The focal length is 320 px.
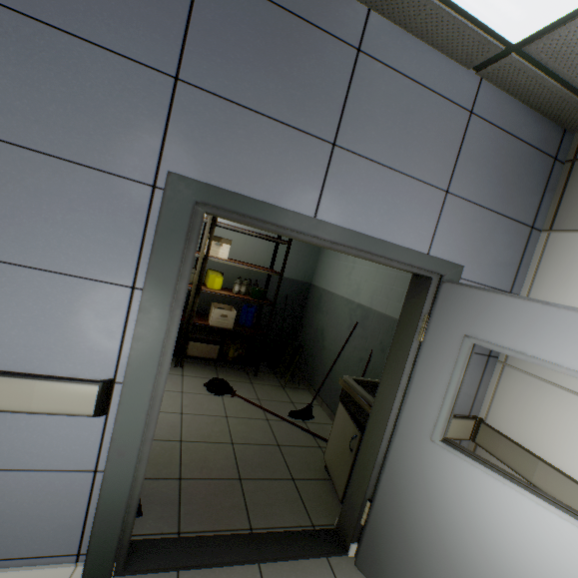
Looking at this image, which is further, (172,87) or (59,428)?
(59,428)

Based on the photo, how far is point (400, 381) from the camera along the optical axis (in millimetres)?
2136

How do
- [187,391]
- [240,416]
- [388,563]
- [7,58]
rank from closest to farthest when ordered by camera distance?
[7,58] < [388,563] < [240,416] < [187,391]

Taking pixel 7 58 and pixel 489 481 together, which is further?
pixel 489 481

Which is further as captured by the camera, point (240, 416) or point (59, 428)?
point (240, 416)

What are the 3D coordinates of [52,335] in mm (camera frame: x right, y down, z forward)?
(-1091, 218, 1486)

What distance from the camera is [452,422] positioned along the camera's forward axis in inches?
90.0

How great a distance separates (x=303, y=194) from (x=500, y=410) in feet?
6.88

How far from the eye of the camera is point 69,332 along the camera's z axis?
1505 millimetres

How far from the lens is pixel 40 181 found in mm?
1379

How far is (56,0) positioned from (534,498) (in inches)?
120

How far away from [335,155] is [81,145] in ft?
3.96

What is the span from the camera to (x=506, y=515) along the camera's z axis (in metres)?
1.61

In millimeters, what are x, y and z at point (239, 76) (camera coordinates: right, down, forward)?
(-236, -1009, 1541)

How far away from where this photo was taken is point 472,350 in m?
1.86

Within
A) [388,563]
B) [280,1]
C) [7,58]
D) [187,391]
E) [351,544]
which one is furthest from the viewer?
[187,391]

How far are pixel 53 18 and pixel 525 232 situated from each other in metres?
2.87

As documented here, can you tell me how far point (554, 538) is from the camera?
1.47 m

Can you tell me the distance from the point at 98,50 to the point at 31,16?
0.78ft

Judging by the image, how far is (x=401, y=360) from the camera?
2168mm

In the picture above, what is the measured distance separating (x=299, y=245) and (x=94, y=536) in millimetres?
4704

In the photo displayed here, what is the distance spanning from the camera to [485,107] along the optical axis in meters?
1.98

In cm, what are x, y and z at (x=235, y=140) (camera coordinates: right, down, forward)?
(-26, -73, 158)
